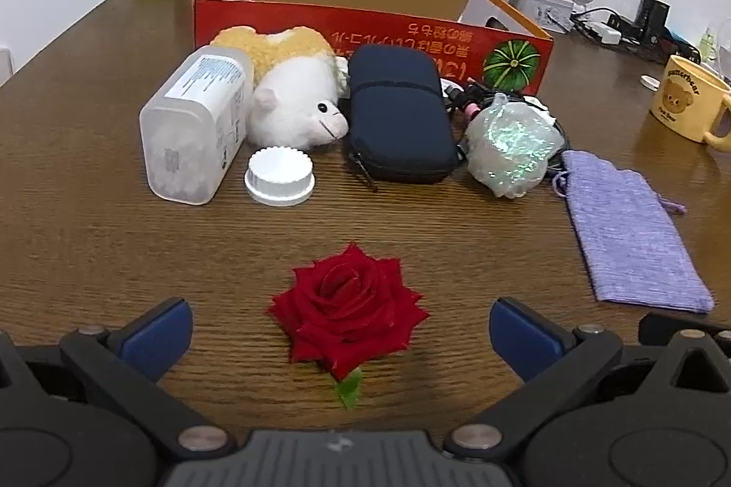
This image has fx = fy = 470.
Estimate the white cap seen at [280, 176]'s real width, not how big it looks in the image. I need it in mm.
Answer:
I'd put it at 41 millimeters.
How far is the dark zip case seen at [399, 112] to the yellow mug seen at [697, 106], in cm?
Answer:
About 40.0 centimeters, straight-line.
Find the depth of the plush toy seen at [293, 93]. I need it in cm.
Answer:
29.0 centimeters or so.
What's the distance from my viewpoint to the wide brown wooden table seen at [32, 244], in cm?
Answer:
21.3 centimeters.
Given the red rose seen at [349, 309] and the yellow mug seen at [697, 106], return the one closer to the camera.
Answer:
The red rose is the nearer one.
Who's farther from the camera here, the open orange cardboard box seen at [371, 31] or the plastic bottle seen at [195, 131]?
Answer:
The open orange cardboard box is the farther one.
